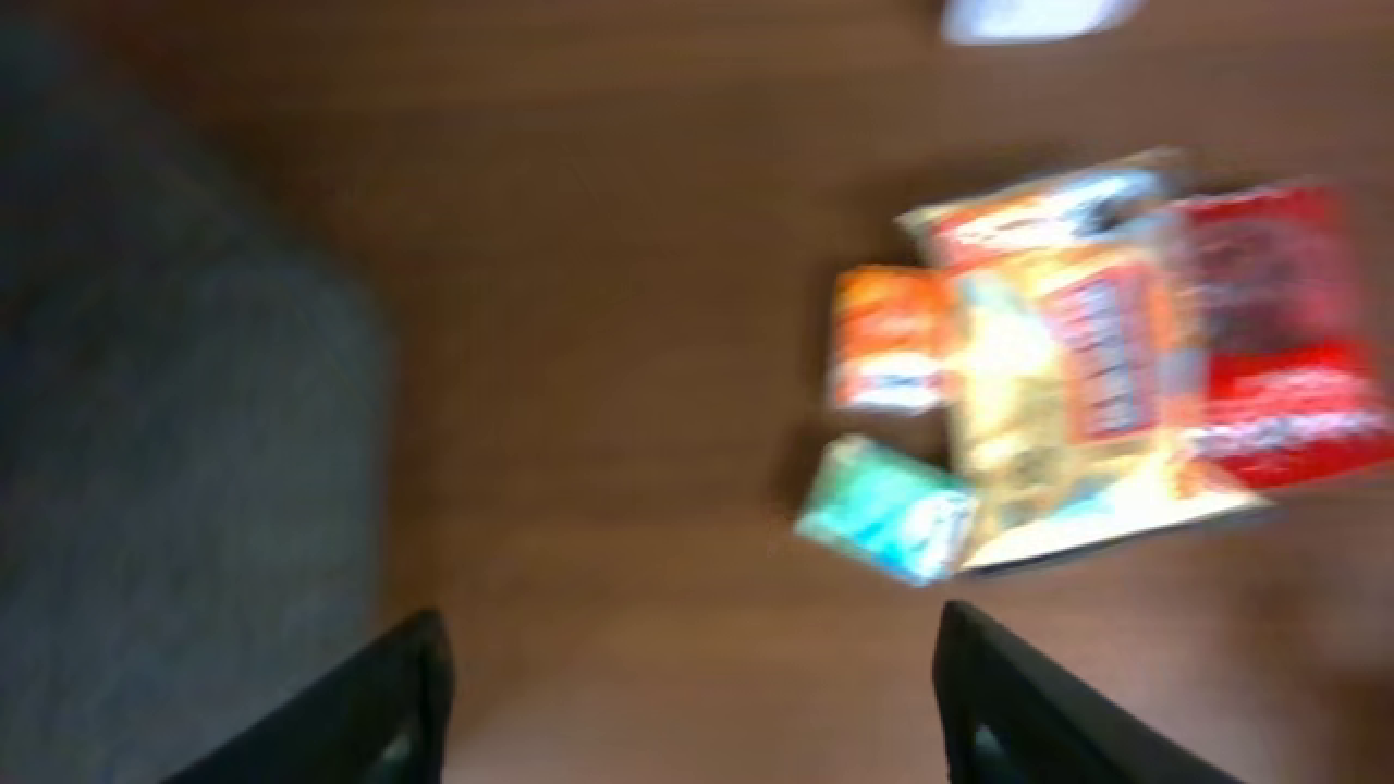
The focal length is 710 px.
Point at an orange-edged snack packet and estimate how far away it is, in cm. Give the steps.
Position in the image: (894, 297)
Opposite edges: (885, 411), (895, 268)
Size in pixels = √((895 - 885)² + (411 - 268)²) = 143 px
Real size ≈ 8.0 cm
Depth = focal length × real size / size in pixels = 710 × 8.0 / 143 = 39.7 cm
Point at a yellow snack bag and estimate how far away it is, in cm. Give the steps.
Position in the image: (1061, 249)
Opposite edges: (1025, 185), (1111, 538)
Size in pixels = √((1111 - 1025)² + (538 - 185)²) = 363 px
Real size ≈ 18.0 cm
Depth = focal length × real size / size in pixels = 710 × 18.0 / 363 = 35.2 cm
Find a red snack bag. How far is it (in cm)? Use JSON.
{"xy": [1294, 427], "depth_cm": 35.1}
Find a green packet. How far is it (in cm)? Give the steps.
Position in the image: (887, 512)
Opposite edges: (817, 479), (960, 542)
Size in pixels = √((960 - 817)² + (542 - 479)²) = 156 px
Real size ≈ 8.0 cm
Depth = focal length × real size / size in pixels = 710 × 8.0 / 156 = 36.4 cm
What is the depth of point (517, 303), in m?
0.440
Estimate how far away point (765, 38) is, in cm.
45.3
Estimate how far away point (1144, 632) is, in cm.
37.4
